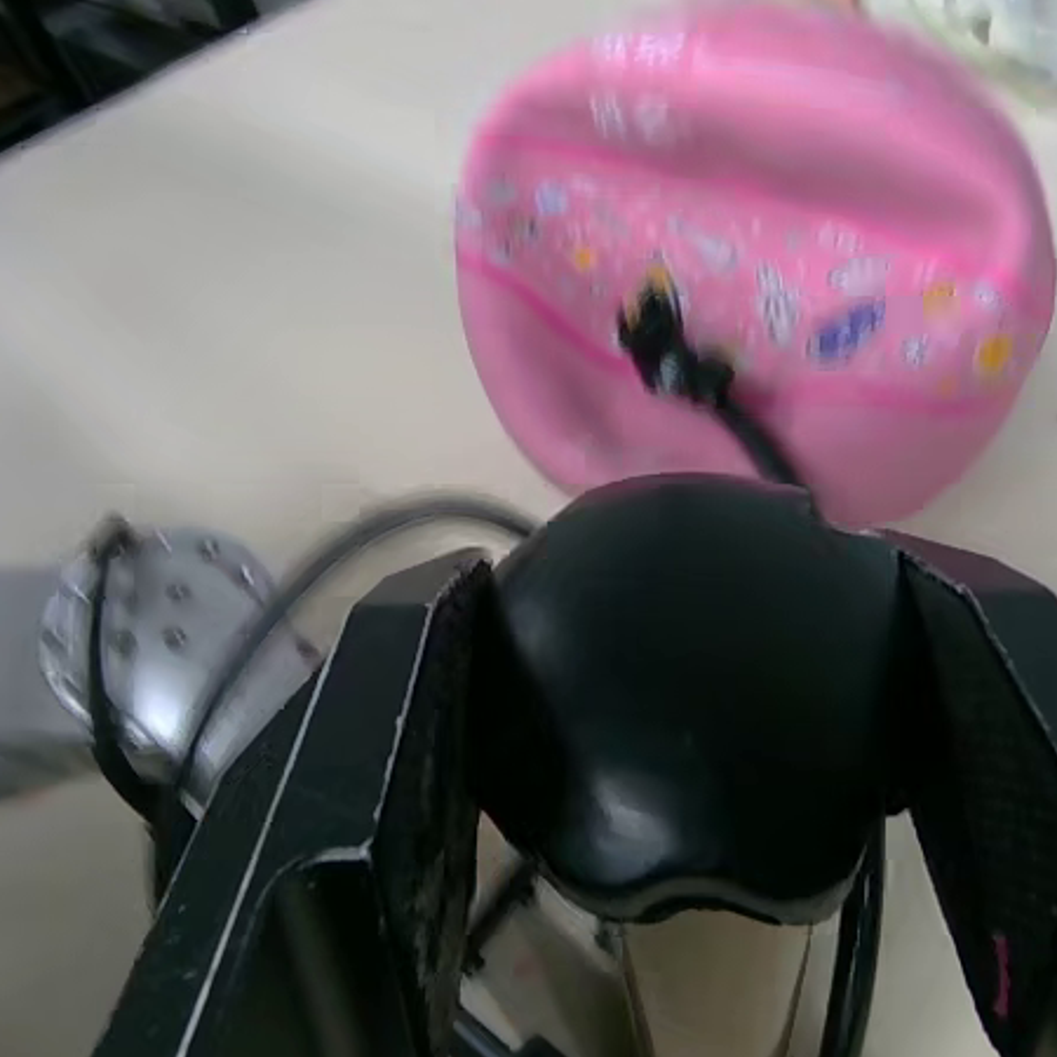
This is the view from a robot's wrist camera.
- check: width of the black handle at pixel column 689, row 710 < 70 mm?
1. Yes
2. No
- 1.
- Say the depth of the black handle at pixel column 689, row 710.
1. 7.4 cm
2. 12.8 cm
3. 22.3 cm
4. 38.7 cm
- 1.
